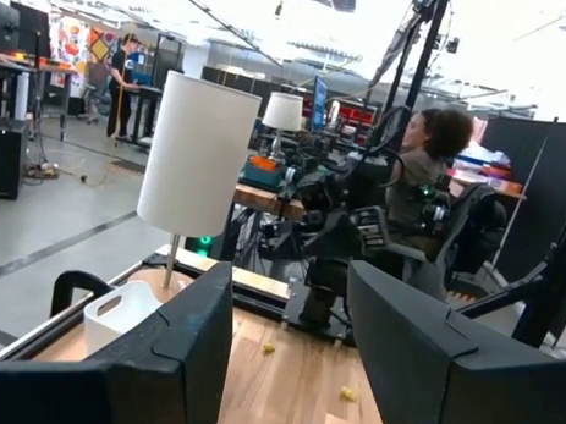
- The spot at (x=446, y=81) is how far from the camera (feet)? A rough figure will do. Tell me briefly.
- It's about 16 feet away.
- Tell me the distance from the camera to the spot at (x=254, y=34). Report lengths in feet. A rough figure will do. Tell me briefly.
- Looks like 17 feet.
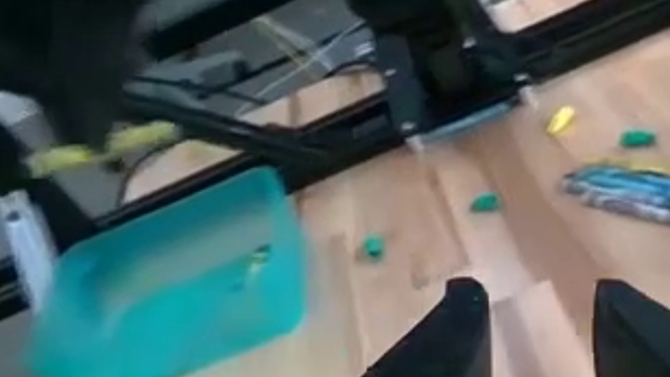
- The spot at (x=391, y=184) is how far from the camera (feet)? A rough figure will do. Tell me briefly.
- It's about 2 feet away.
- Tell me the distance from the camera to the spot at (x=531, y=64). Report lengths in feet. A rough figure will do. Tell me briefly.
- Looks like 2 feet.
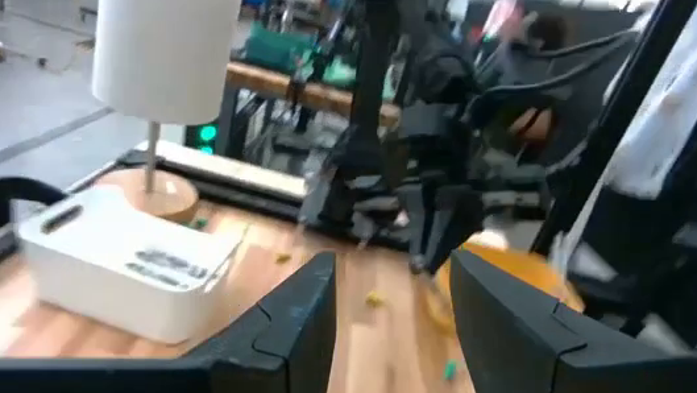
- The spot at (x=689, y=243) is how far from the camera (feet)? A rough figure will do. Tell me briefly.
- It's about 2 feet away.
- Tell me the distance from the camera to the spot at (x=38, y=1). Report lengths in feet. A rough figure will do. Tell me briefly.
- Looks like 17 feet.
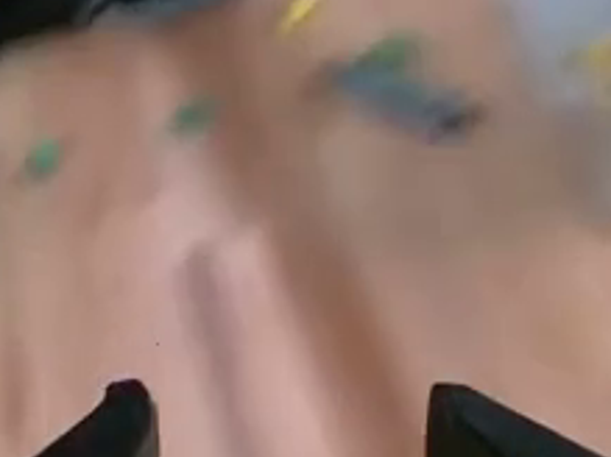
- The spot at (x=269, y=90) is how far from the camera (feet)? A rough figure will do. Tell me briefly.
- It's about 2 feet away.
